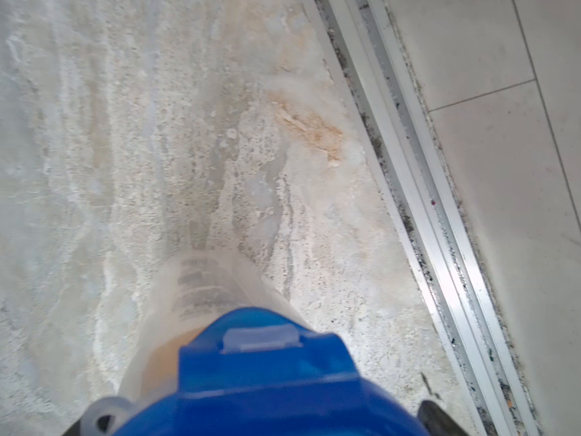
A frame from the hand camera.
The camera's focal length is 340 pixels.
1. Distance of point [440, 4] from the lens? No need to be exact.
About 0.22 m
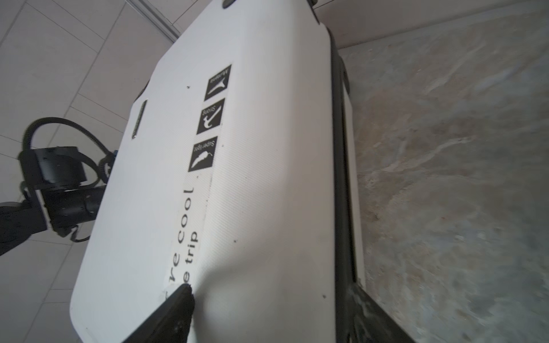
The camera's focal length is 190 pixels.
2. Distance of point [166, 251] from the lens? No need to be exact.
About 0.12 m
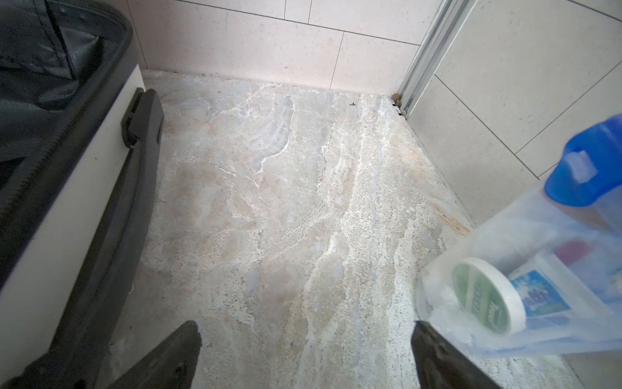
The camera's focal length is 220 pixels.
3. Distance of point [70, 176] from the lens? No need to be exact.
About 0.10 m
